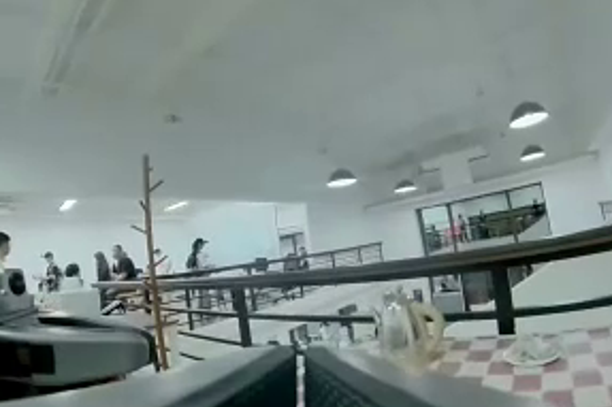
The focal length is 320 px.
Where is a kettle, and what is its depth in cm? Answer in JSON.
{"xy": [410, 327], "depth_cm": 88.0}
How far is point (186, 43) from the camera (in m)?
3.457
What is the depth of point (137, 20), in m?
2.949
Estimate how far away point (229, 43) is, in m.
3.599
